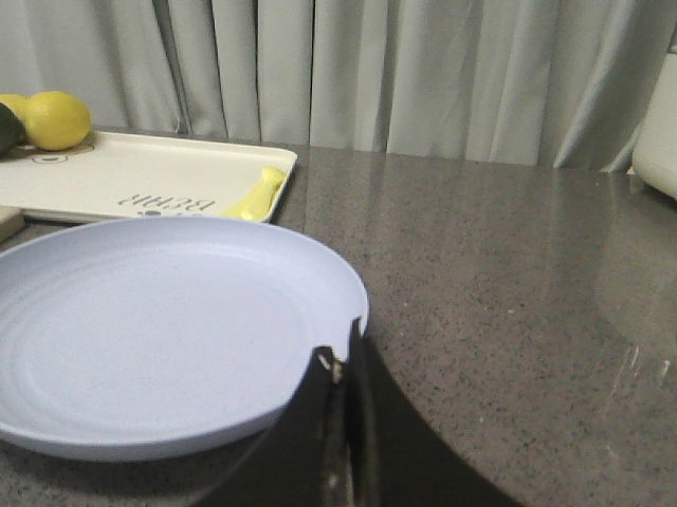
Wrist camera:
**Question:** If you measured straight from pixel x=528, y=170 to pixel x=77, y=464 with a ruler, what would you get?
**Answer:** 66.4 cm.

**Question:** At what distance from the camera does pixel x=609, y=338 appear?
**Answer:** 34.4 cm.

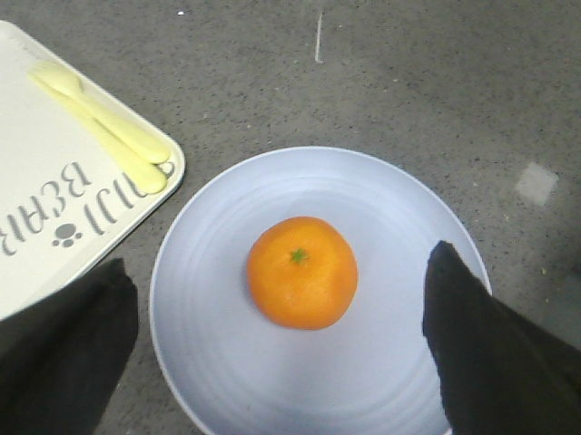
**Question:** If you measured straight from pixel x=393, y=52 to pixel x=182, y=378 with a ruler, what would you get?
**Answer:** 34.5 cm.

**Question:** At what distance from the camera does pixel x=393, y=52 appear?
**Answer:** 43.8 cm.

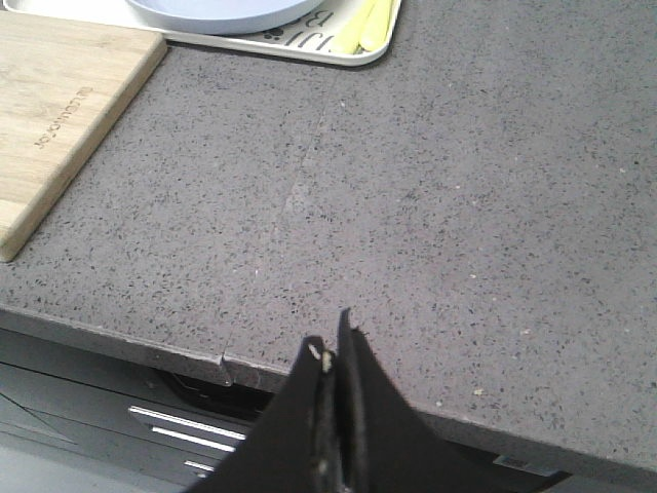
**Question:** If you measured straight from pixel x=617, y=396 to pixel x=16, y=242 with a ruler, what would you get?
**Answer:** 36.4 cm.

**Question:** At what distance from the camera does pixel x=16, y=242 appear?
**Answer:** 32.4 cm.

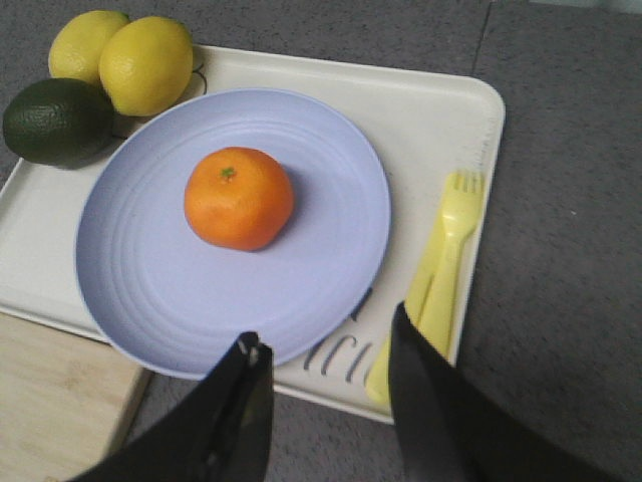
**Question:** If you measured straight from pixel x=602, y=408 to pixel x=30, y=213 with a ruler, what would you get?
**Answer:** 43.2 cm.

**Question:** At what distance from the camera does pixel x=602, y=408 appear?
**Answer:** 29.2 cm.

